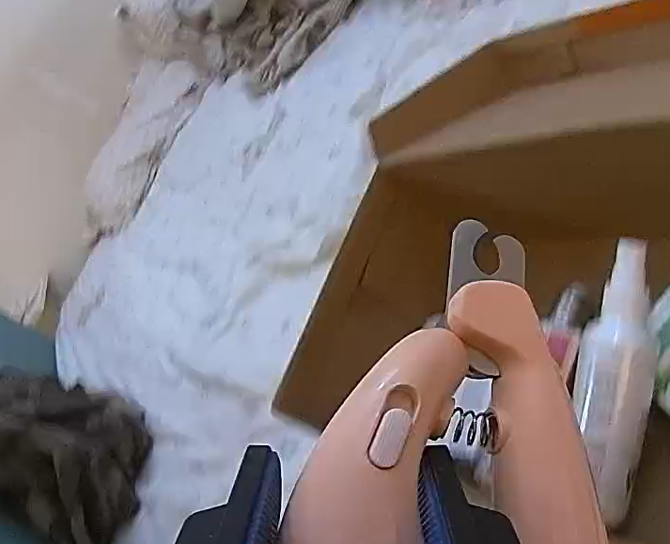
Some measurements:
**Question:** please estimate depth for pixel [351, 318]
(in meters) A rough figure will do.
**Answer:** About 0.38 meters from the camera.

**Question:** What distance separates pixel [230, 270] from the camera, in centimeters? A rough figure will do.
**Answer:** I'd estimate 74 centimeters.

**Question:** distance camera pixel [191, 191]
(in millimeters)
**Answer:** Approximately 1098 millimeters.

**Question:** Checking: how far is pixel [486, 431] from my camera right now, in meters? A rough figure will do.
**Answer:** That's 0.14 meters.

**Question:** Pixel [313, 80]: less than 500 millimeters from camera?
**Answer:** no

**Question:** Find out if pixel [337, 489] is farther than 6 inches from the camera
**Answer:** no

